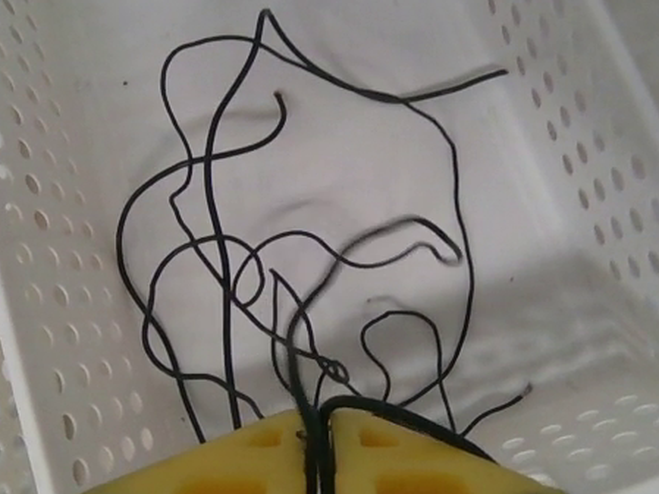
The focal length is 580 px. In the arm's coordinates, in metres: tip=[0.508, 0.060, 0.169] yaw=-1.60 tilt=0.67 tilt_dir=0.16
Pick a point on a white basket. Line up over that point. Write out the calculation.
White basket: pixel (11, 244)
Spot straight below the gripper: (371, 379)
Offset right in the picture ≈ -0.114 m
Offset up in the picture ≈ 0.047 m
Picture right, in the arm's axes = (cos(yaw), sin(yaw)) = (cos(-1.60), sin(-1.60)) = (-0.029, -1.000)
Picture up, in the arm's axes = (-sin(yaw), cos(yaw)) = (1.000, -0.029)
Move = offset right × picture right + offset up × picture up = -0.114 × (-0.029, -1.000) + 0.047 × (1.000, -0.029) = (0.050, 0.113) m
New position = tip + move = (0.508, 0.060) + (0.050, 0.113) = (0.558, 0.173) m
Distance to move = √(0.050² + 0.113²) = 0.124 m
Lined up before the move (within 0.02 m)? 0.124 ≥ 0.02, so no
